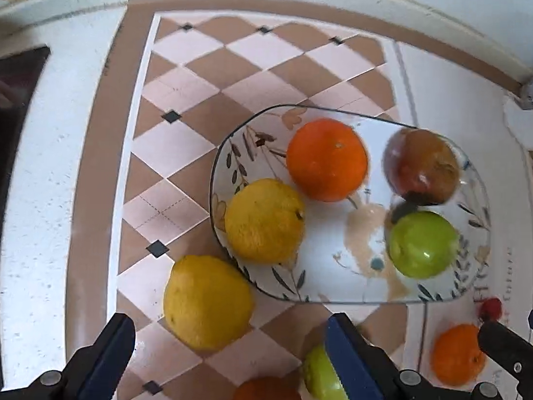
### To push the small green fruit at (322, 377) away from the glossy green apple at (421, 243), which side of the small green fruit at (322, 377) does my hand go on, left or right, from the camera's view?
right

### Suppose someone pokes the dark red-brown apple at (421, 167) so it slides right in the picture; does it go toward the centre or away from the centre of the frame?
away from the centre

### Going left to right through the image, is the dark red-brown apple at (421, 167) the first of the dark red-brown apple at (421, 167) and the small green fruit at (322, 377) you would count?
no

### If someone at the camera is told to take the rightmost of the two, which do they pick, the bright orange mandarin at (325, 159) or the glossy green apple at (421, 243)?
the glossy green apple

